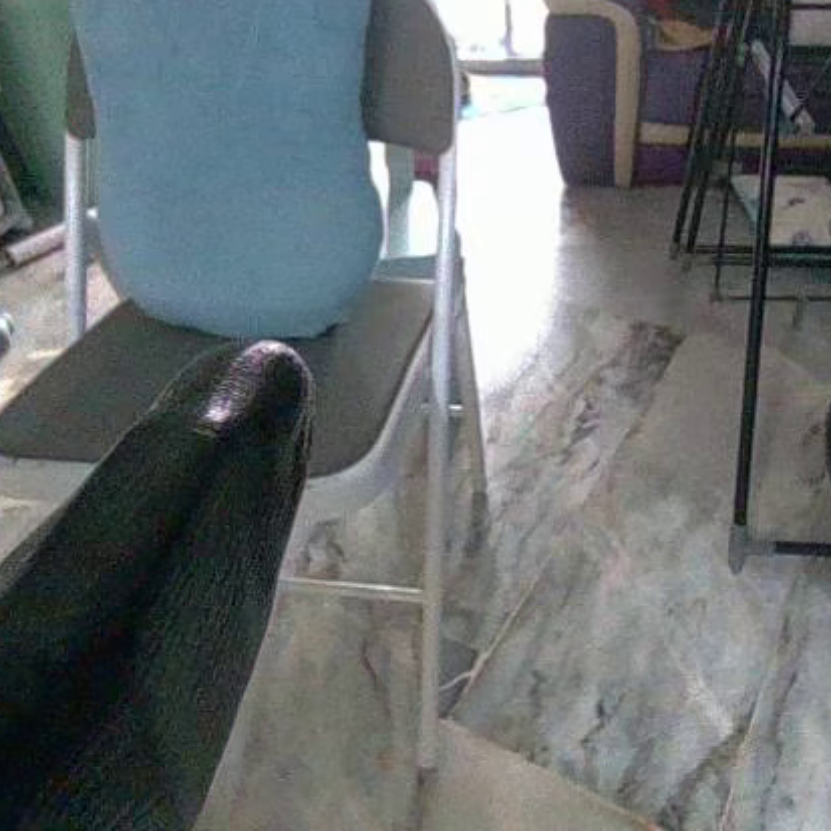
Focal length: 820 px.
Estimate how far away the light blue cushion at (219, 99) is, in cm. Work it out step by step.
Actual size ~ 25.3 cm
Edges: (96, 106), (359, 93)
Apparent size = sqrt((359 - 96)**2 + (106 - 93)**2) = 263 px
Depth = focal length * actual size / apparent size = 820 * 25.3 / 263 = 78.9 cm
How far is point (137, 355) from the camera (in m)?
0.801
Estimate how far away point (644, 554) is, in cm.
107.6
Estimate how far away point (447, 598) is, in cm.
102.1
